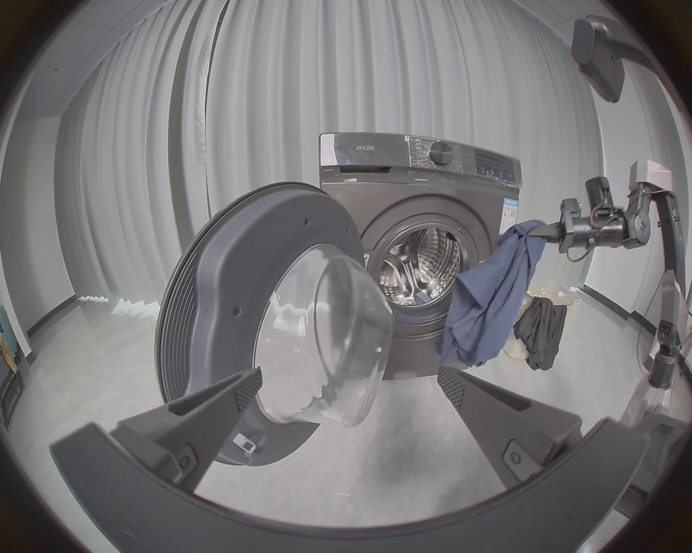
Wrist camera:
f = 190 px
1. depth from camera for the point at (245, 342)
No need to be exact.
15 cm
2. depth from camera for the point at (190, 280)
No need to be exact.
12 cm
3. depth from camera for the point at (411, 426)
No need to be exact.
51 cm
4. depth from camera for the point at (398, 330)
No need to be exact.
59 cm
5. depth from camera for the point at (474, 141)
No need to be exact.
79 cm
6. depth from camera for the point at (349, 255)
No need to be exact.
35 cm
